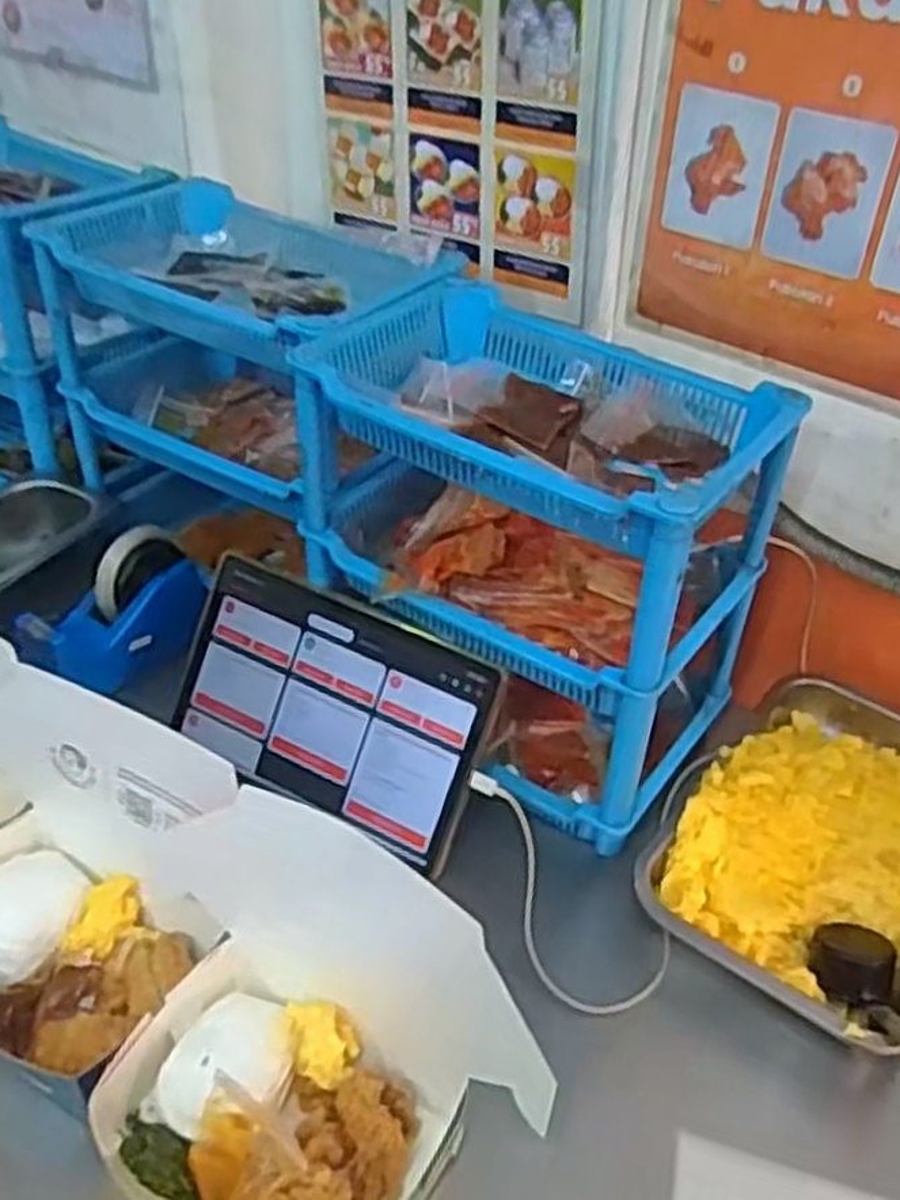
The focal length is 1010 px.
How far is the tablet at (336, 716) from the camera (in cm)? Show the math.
Edge pixels: (193, 641), (471, 776)
Physical span ≈ 23.3 cm
Apparent span = sqrt((471 - 193)^2 + (776 - 641)^2) = 309 px
Depth = focal length * physical span / apparent span = 1010 * 23.3 / 309 = 76.2 cm
